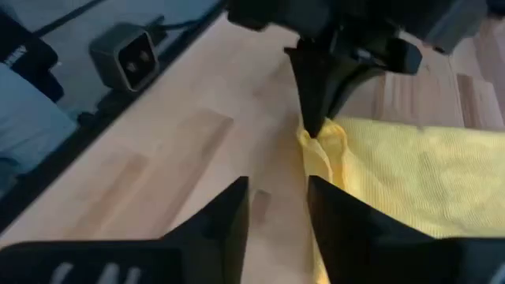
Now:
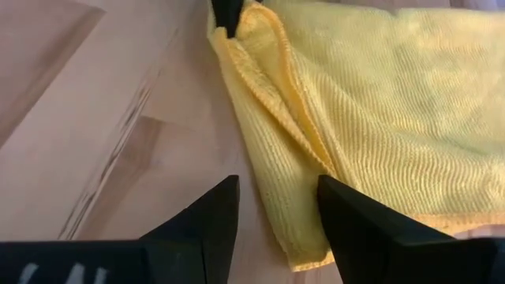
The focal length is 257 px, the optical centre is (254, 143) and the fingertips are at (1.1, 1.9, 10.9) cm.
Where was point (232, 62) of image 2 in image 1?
[312, 152]
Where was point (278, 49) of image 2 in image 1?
[340, 149]
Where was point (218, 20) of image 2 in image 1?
[306, 126]
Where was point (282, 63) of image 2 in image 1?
[340, 158]
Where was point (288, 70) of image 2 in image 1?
[343, 163]
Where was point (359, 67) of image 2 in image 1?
[392, 165]
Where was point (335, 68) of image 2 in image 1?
[376, 164]
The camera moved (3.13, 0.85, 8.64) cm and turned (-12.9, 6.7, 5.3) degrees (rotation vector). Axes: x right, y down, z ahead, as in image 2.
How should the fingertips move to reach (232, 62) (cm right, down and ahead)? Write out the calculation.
In image 1: (312, 152)
Lens distortion: small
Without the rotation = (312, 152) rotated by (12.9, -6.7, -5.3) degrees = (280, 90)
Parallax in x = 280 - 232 = 48 px
Pixels from centre = 280 - 254 = 26 px
Depth = (focal length × move right - pixels from centre × move ahead) / parallax = (257 × 3.13 - 26 × 8.64) / 48 = (804.41 - 224.64) / 48 = 579.77 / 48 = 12.1 cm
Right of the camera = (x - centre x) × depth / focal length = (232 - 254) × 12.1 / 257 = -1.0 cm
Down from the camera = (y - centre y) × depth / focal length = (62 - 143) × 12.1 / 257 = -3.8 cm
From the fingertips = (right, down, depth) - fingertips = (-1.0, -3.8, 12.1) - (1.1, 1.9, 10.9) = (-2.1, -5.7, 1.2) cm
If I closed now, would that point be between the fingertips? no
